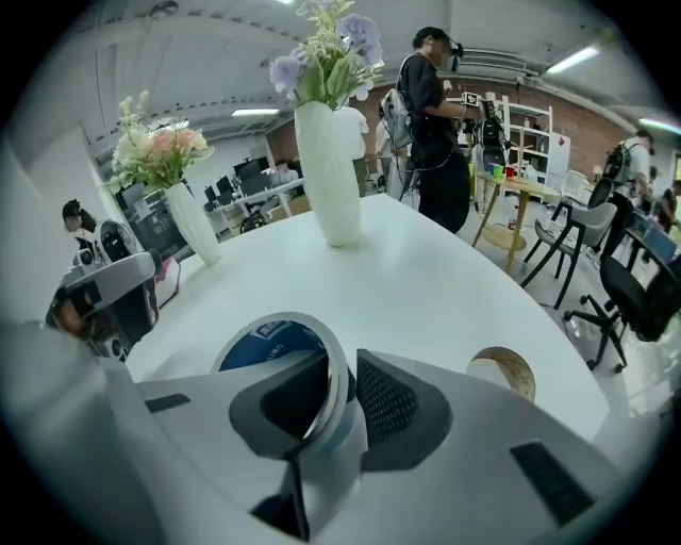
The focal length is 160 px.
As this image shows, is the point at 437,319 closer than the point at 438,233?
Yes

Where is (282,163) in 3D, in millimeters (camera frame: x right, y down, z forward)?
(-1050, -1935, 2454)

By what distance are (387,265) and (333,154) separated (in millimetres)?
158

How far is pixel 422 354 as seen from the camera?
4.26 inches

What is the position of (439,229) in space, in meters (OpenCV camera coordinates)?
(0.167, -0.072, 0.244)

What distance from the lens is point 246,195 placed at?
2234 mm

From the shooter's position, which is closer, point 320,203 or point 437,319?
point 437,319

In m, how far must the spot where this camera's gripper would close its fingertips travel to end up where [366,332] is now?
0.041

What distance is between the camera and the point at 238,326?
0.172 metres

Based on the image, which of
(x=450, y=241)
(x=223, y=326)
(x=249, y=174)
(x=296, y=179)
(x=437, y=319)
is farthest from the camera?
(x=296, y=179)

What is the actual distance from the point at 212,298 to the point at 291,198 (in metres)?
2.652

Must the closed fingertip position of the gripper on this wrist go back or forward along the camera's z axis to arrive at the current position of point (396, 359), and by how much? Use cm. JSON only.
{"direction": "back", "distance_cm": 2.3}

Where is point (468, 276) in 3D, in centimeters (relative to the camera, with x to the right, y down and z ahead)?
(14.4, 0.5, 15.5)

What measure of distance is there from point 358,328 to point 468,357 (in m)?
0.095

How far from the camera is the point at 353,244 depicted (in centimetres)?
25.7

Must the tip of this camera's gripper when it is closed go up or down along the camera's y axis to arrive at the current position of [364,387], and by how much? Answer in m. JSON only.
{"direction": "down", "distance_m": 0.020}

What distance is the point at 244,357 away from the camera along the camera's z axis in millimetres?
105

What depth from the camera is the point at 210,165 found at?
3.053 m

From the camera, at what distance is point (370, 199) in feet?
1.487

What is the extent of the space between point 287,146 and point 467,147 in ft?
14.442

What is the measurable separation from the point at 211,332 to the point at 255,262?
157mm

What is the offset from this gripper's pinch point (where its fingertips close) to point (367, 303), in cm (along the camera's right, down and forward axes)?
(3.4, -2.1, 5.4)

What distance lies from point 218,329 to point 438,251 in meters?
0.312

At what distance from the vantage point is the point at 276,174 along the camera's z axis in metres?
2.045

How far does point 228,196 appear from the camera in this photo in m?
2.533

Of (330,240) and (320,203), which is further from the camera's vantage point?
(330,240)

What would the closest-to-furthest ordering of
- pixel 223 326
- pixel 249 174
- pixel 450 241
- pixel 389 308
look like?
pixel 389 308 → pixel 223 326 → pixel 450 241 → pixel 249 174
